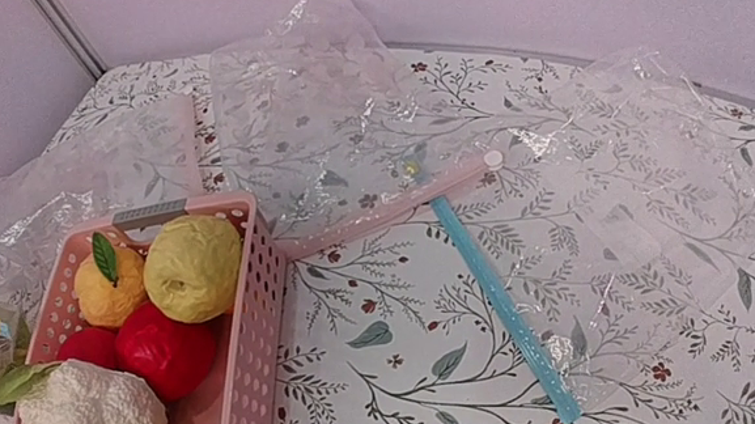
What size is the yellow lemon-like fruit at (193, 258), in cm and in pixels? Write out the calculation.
Actual span ≈ 6.8 cm
Edge pixels: (183, 321), (200, 216)
Span in the image = √((200 - 183)² + (321 - 216)²) = 106 px
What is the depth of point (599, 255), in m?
0.31
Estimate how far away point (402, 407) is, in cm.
30.1
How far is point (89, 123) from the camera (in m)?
0.62
